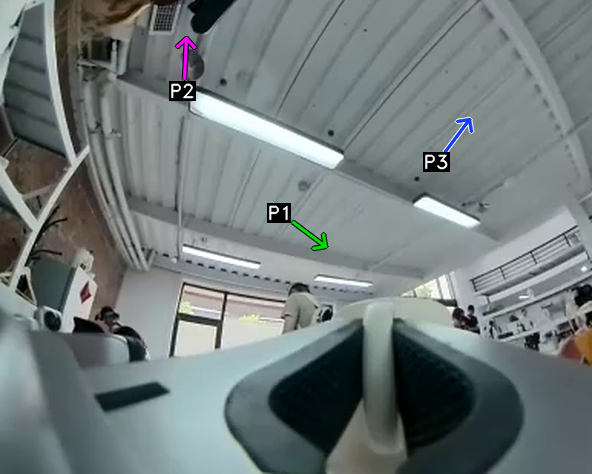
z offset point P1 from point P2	2.51m.
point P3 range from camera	1.59m.
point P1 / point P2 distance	3.33m.
